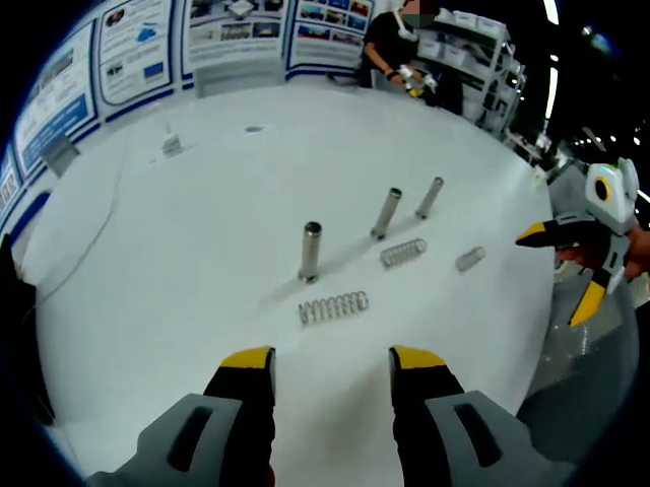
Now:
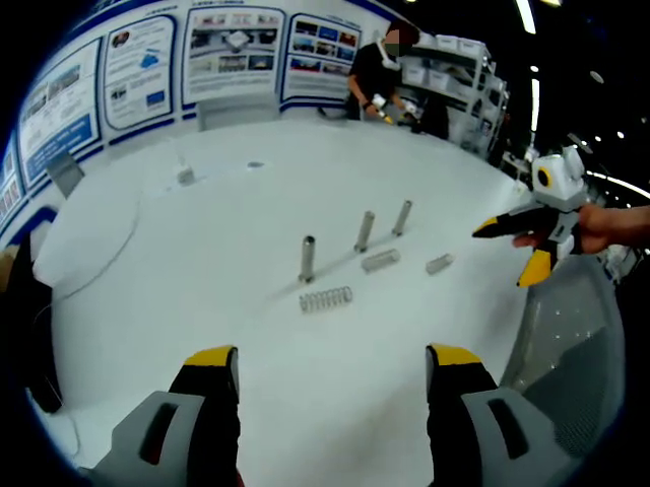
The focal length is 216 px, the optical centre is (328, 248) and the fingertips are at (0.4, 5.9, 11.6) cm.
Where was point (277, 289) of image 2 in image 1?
[270, 291]
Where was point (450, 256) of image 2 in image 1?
[482, 249]
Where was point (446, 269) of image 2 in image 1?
[477, 266]
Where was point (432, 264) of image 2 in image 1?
[463, 260]
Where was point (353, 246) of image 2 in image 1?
[370, 231]
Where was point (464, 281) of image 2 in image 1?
[497, 283]
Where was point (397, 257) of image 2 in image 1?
[423, 248]
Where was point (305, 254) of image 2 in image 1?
[307, 246]
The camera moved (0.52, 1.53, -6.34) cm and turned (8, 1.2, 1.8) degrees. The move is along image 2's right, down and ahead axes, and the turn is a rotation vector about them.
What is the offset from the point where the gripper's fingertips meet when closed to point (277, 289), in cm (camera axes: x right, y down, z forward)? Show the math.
In image 1: (270, 291)
Lens distortion: small
Without the rotation = (270, 291) rotated by (-8, -1.2, -1.8) degrees = (265, 326)
Parallax in y = 326 − 289 = 37 px
Pixels from centre = 326 − 248 = 78 px
Depth = (focal length × move down − pixels from centre × move ahead) / parallax = (216 × 1.53 − 78 × (-6.34)) / 37 = (330.48 − (-494.52)) / 37 = 825 / 37 = 22.3 cm
Right of the camera ≈ -5.4 cm
Down from the camera ≈ 4.4 cm
From the fingertips = (right, down, depth) − fingertips = (-5.4, 4.4, 22.3) − (0.4, 5.9, 11.6) = (-5.8, -1.5, 10.7) cm
Between the fingers? no
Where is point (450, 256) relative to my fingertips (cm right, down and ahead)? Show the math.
In image 1: (482, 249)
Lens distortion: too large to triangulate
Depth ≈ 28.5 cm
Right of the camera ≈ 18.1 cm
Down from the camera ≈ 1.2 cm
From the fingertips = (right, down, depth) − fingertips = (18.1, 1.2, 28.5) − (0.4, 5.9, 11.6) = (17.7, -4.7, 16.9) cm
Between the fingers? no
